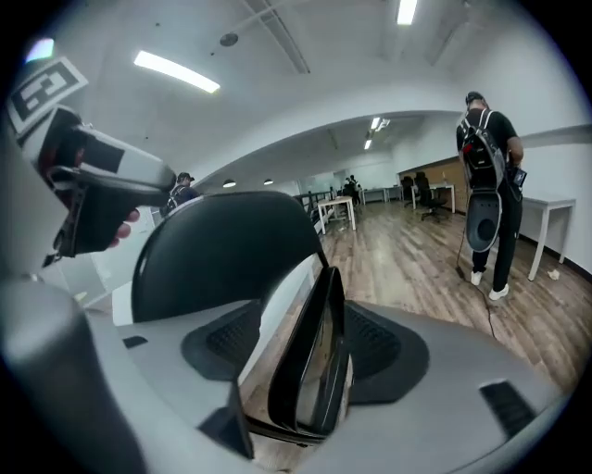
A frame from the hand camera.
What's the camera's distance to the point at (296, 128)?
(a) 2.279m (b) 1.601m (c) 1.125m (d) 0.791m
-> (a)
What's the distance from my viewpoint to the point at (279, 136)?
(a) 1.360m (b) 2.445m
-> (b)
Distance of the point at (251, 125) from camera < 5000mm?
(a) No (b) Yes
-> (b)
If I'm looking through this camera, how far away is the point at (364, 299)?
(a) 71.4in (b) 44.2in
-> (b)
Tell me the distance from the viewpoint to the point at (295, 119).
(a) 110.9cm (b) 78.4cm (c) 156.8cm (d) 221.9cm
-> (d)
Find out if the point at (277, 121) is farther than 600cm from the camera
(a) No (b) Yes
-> (a)
